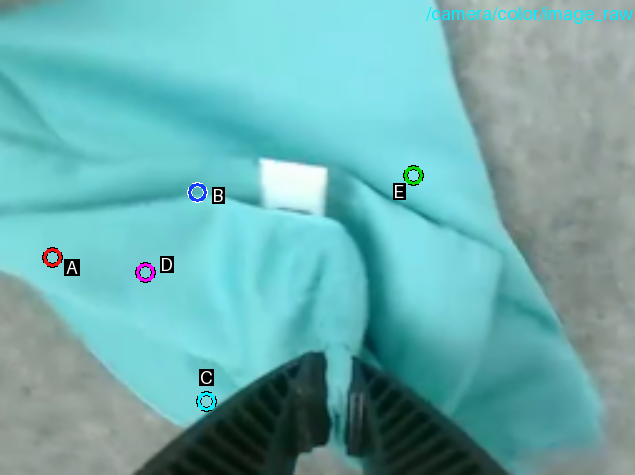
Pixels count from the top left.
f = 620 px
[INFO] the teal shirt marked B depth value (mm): 152
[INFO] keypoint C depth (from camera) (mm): 169
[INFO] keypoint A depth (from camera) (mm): 149
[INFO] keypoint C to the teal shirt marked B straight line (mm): 58
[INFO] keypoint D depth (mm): 151
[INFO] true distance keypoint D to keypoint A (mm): 21
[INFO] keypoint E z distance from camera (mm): 153
